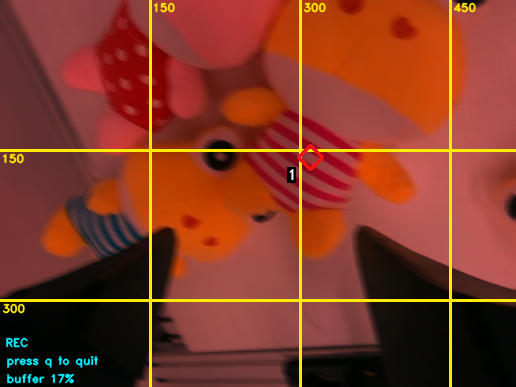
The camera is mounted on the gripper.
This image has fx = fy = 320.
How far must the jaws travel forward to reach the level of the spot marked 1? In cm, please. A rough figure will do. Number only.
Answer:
7
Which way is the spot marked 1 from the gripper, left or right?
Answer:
right
